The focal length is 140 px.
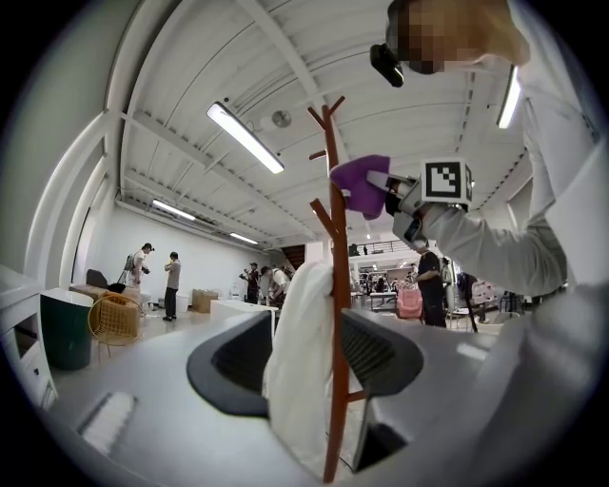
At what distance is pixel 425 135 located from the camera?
1378mm

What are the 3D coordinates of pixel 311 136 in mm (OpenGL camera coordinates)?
(44, 1400, -1654)

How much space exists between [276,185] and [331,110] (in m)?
2.390

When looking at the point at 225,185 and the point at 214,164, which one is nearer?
the point at 214,164

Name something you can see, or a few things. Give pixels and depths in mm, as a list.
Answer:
- cloth (363, 185): 292 mm
- pole (341, 286): 254 mm

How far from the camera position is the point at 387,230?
153.65 inches

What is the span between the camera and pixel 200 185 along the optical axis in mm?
2495

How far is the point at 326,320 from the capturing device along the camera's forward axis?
0.749ft

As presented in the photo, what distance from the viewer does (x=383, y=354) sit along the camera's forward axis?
6.2 cm

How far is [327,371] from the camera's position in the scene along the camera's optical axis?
20.6cm

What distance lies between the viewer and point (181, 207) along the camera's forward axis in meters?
3.060

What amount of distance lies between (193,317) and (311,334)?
14.275 feet

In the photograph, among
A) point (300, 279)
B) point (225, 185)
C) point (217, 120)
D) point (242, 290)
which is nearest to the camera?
point (300, 279)

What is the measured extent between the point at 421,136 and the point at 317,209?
2.405m

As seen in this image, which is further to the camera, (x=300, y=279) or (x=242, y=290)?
(x=242, y=290)

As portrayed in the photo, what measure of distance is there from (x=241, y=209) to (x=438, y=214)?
3939 millimetres

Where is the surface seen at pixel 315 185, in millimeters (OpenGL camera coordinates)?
(138, 1078, -2653)

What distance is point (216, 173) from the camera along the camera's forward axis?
200.5cm
